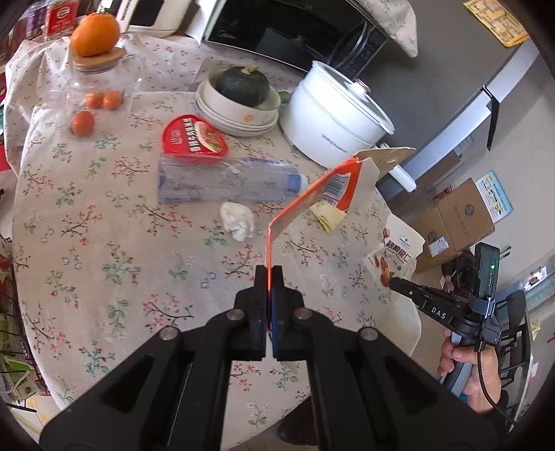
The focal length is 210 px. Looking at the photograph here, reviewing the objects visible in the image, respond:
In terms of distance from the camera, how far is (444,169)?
621 millimetres

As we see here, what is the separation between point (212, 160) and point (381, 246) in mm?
254

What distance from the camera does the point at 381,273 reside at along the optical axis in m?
0.26

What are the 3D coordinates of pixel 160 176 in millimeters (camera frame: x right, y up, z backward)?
(-133, 52, -235)

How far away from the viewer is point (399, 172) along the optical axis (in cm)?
49.4

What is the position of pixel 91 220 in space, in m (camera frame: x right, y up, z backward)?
(-0.211, -0.003, -0.189)

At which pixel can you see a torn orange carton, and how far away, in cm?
(312, 198), 13.2 cm

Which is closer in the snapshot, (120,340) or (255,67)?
(120,340)

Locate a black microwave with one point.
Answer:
(295, 31)

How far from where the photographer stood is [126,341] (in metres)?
0.15

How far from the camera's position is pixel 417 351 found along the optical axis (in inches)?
30.22

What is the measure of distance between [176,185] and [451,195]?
1373 mm

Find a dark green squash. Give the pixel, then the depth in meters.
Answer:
(242, 85), 0.314 meters

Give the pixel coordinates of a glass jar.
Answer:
(100,83)

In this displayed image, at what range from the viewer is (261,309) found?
0.275ft

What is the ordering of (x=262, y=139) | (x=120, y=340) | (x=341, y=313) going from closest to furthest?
(x=120, y=340), (x=341, y=313), (x=262, y=139)

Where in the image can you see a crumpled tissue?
(237, 220)

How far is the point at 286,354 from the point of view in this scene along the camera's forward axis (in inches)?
2.61

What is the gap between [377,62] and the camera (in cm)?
57.2

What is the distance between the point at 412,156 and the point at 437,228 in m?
0.73

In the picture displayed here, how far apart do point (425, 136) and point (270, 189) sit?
0.58 metres

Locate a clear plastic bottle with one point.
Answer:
(222,180)

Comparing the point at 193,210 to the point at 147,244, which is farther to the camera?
the point at 193,210
